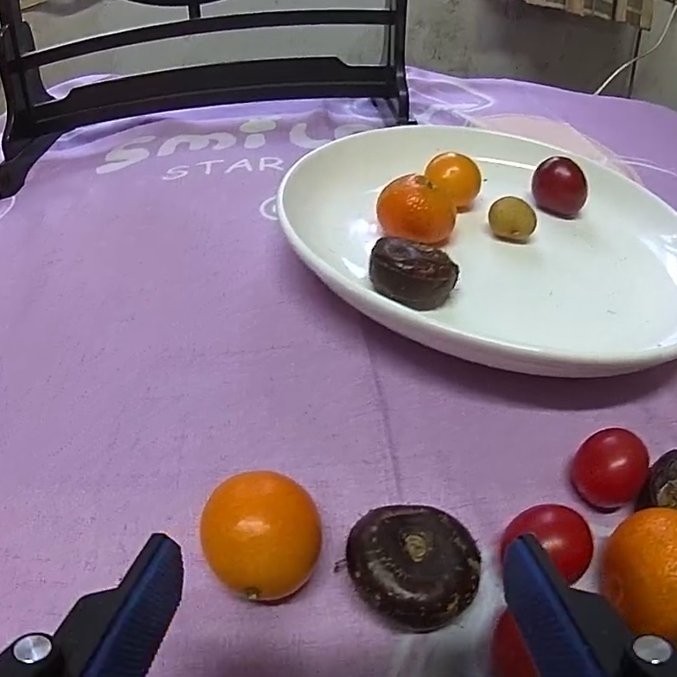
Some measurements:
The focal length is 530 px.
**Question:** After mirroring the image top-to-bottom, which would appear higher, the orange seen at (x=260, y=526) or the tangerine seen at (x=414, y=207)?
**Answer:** The orange.

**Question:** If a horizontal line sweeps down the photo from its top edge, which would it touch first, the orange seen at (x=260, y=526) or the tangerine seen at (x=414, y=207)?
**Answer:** The tangerine.

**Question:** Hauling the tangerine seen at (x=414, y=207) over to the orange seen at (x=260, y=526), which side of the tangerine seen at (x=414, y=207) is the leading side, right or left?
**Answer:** Left.

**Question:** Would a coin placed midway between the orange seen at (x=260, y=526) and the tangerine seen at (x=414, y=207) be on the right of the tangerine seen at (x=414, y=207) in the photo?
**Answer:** No.

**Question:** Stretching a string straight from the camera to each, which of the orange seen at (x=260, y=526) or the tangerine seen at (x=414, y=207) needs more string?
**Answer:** The tangerine.

